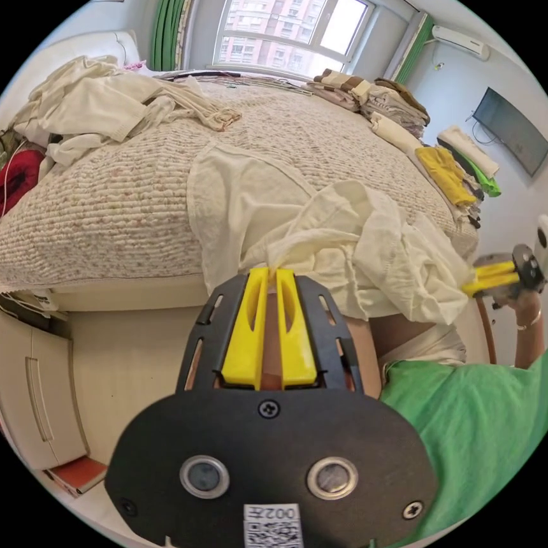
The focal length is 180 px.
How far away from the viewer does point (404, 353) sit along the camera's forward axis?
25.1cm

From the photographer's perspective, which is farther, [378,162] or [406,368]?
[378,162]

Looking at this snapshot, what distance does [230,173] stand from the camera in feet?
0.761

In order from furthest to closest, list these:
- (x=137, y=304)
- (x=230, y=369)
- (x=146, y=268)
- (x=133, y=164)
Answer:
(x=137, y=304), (x=146, y=268), (x=133, y=164), (x=230, y=369)

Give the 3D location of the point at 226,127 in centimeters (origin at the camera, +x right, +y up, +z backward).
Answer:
(-10.6, 31.9, -30.7)

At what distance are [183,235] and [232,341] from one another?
0.241m

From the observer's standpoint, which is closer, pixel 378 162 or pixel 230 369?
pixel 230 369

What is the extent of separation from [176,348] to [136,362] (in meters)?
0.194

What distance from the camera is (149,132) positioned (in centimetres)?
23.0

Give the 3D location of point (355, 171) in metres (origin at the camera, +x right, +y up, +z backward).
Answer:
(0.174, 0.217, -0.323)

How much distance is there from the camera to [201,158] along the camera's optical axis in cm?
23.0

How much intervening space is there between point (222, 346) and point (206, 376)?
1.4cm

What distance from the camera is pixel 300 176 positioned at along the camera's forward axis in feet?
0.904

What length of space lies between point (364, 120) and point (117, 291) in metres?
1.447

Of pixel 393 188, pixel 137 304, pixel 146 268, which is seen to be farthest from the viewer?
pixel 137 304

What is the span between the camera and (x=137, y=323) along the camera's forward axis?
0.626 metres

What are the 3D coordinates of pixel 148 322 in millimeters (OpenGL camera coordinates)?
(-529, -205, -642)

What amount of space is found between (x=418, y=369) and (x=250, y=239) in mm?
332

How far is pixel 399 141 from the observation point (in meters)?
0.569

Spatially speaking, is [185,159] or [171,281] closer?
[185,159]

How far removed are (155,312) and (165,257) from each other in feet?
1.772

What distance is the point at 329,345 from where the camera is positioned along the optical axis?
2.84 inches

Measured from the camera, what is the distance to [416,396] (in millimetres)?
158
